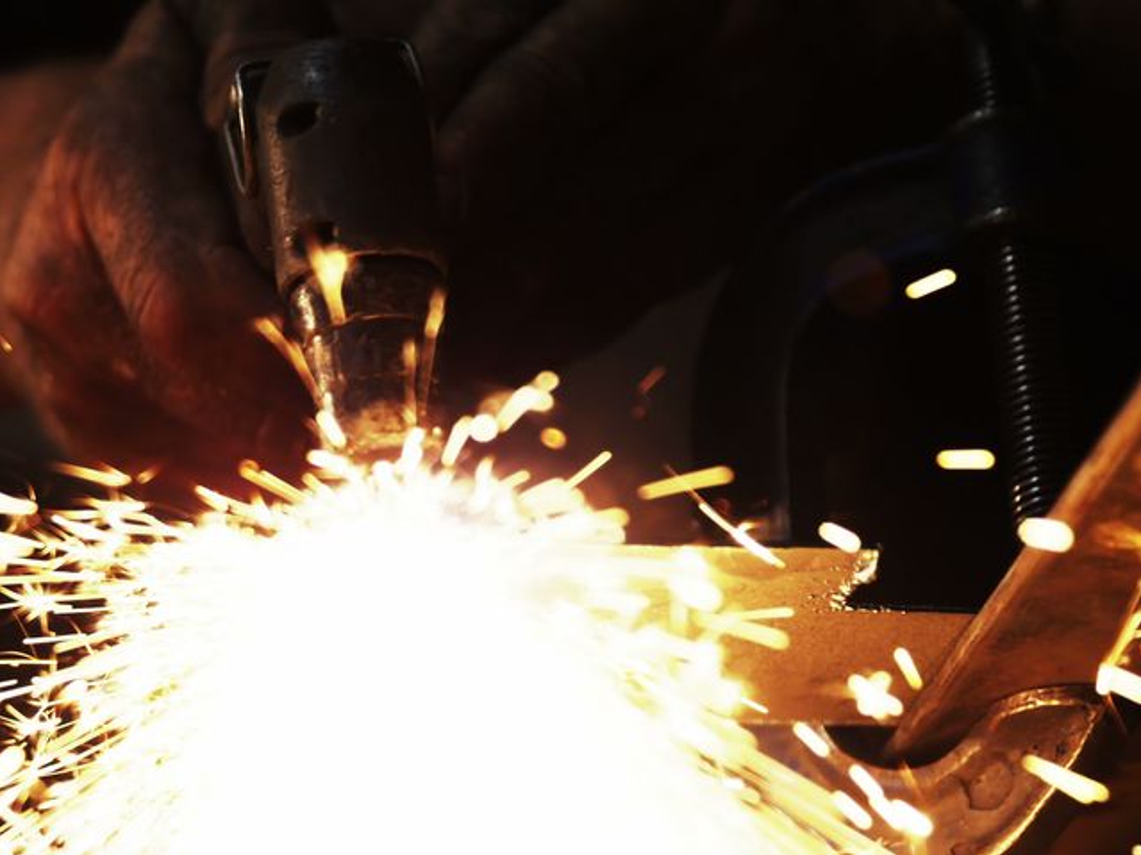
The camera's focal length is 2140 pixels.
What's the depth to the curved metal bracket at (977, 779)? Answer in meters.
Depth: 0.426 meters.

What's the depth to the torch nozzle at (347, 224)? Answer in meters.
Depth: 0.435 meters.

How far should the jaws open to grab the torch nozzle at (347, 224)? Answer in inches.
Something like 1.5 inches.

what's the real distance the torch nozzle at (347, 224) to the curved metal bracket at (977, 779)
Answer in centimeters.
16.9 centimeters

